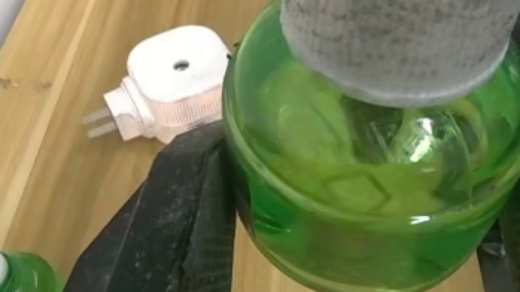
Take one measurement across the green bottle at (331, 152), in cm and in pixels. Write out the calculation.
Physical span ≈ 3.7 cm
Opposite edges: (227, 132), (512, 189)
Apparent span = √((512 − 227)² + (189 − 132)²) = 291 px
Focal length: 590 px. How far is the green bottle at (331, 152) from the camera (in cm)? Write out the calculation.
Distance = focal length × physical span ÷ apparent span = 590 × 3.7 ÷ 291 = 7.5 cm
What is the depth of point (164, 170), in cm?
7.5
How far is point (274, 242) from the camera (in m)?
0.08
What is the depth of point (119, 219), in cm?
6.9
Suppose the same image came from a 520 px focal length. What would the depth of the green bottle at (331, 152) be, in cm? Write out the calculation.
Distance = focal length × physical span ÷ apparent span = 520 × 3.7 ÷ 291 = 6.6 cm
